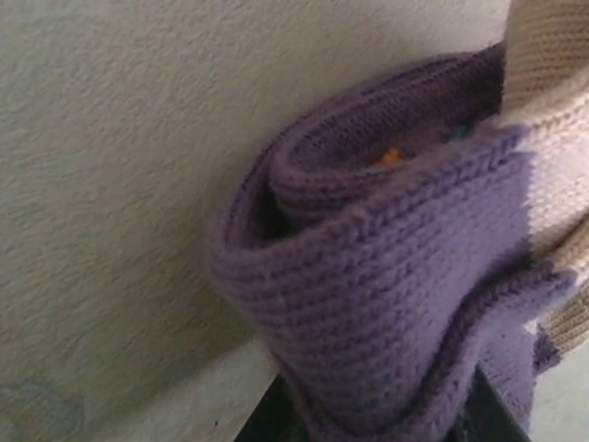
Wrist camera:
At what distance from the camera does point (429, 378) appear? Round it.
Depth: 0.07 metres.
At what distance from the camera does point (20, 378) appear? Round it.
Depth: 0.09 metres.
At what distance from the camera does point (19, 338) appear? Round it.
Depth: 0.08 metres.
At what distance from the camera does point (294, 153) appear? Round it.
Depth: 0.09 metres.
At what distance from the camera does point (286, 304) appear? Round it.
Depth: 0.06 metres.
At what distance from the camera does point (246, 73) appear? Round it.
Depth: 0.09 metres.
